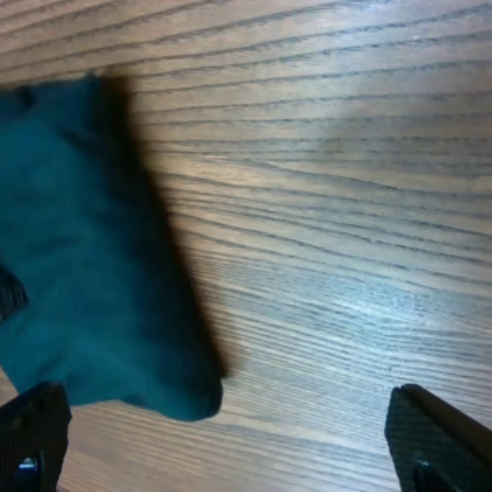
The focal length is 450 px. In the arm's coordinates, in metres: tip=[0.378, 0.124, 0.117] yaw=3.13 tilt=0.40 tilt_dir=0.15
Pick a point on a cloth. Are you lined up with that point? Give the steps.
Cloth: at (37, 185)
Where the gripper would land: (338, 200)
Offset right in the picture ≈ -0.145 m
Offset up in the picture ≈ -0.005 m, ignoring height (the point only appears above the landing spot because of the viewpoint)
Picture right, in the arm's axes = (cos(yaw), sin(yaw)) = (cos(3.13), sin(3.13)) = (-1.000, 0.012)
Picture up, in the arm's axes = (-sin(yaw), cos(yaw)) = (-0.012, -1.000)
Move = offset right × picture right + offset up × picture up = -0.145 × (-1.000, 0.012) + (-0.005) × (-0.012, -1.000) = (0.145, 0.003) m
Goal = tip + move = (0.378, 0.124) + (0.145, 0.003) = (0.523, 0.127) m
Distance to move = √(0.145² + 0.003²) = 0.145 m
Lined up (within 0.02 m)? 0.145 ≥ 0.02, so no
